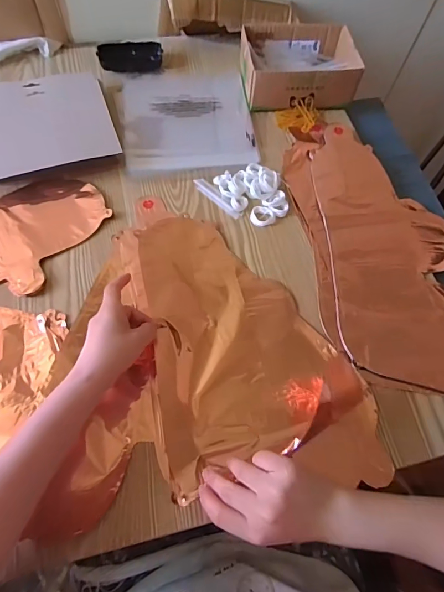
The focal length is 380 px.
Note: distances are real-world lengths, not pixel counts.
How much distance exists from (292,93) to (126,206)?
335 mm

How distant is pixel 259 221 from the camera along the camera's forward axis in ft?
1.81

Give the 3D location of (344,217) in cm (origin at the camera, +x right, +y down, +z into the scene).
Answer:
(18.1, -11.7, 56.3)

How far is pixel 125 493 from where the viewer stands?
401 millimetres

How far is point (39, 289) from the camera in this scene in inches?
19.05

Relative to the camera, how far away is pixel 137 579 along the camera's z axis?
50.5cm

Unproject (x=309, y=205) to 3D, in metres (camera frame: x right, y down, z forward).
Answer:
(0.131, -0.136, 0.572)

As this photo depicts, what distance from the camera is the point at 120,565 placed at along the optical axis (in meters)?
0.51

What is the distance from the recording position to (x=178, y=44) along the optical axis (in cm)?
71.9

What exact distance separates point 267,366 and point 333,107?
0.47 m

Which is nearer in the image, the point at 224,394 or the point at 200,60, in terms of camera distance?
the point at 224,394

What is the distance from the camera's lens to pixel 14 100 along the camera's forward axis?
58.6 centimetres

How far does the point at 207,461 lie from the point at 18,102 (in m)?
0.59

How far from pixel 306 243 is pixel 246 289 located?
0.12 metres

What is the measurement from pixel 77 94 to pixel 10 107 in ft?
0.33

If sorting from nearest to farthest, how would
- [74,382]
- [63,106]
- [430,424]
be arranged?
1. [74,382]
2. [430,424]
3. [63,106]

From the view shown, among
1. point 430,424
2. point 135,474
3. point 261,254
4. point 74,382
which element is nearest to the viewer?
point 74,382

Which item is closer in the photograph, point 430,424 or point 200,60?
point 430,424

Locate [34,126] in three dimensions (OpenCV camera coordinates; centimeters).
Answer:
(-28.3, -25.7, 57.5)

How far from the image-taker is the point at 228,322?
48.2 centimetres

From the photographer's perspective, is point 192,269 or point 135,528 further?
point 192,269

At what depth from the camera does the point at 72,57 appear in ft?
2.25

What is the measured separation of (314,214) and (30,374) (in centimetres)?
43.4
